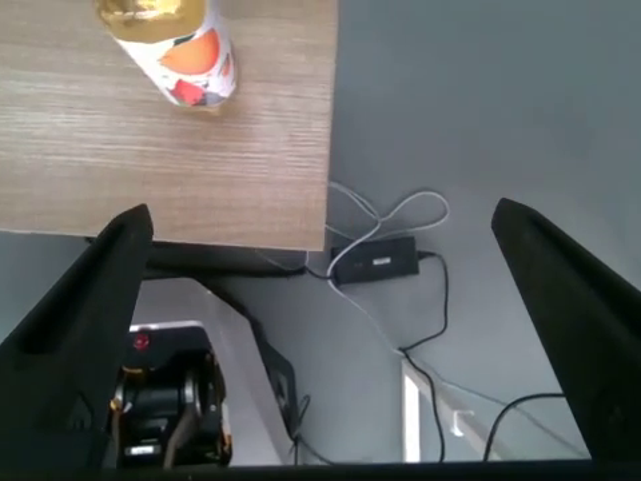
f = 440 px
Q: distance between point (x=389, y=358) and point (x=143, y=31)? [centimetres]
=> Around 100.7 centimeters.
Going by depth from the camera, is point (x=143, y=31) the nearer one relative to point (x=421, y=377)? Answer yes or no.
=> Yes.
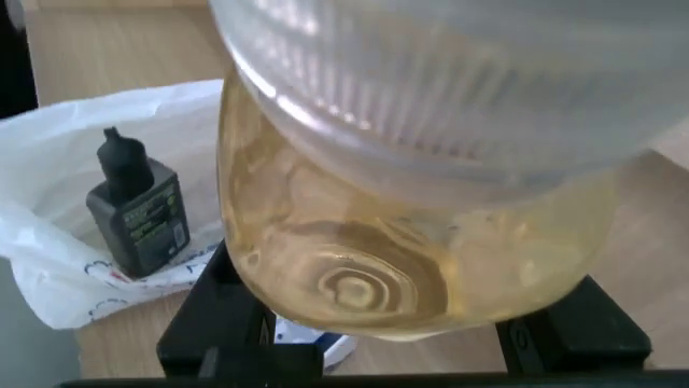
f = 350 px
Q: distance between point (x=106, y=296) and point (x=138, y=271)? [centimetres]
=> Around 3.6 centimeters.
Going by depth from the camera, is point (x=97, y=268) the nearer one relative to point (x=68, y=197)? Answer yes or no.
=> Yes.
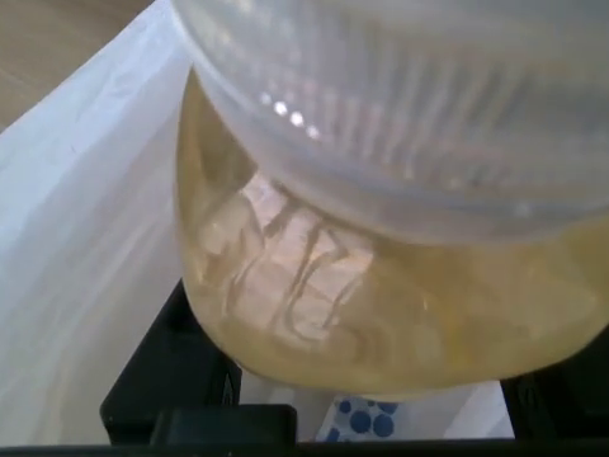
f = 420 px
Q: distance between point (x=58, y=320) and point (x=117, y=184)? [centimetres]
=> Around 8.0 centimeters.
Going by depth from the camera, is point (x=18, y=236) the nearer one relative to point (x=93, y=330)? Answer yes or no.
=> No.
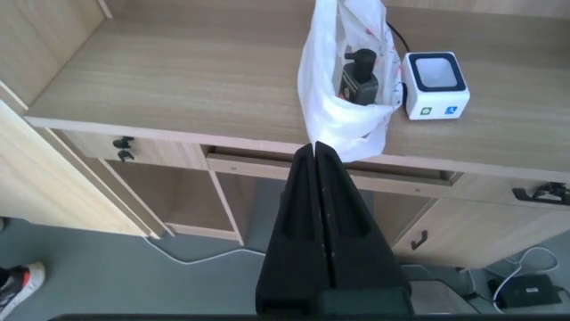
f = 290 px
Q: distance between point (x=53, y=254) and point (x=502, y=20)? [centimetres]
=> Around 152.0 centimeters.
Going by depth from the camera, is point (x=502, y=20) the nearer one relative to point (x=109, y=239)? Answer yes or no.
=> Yes.
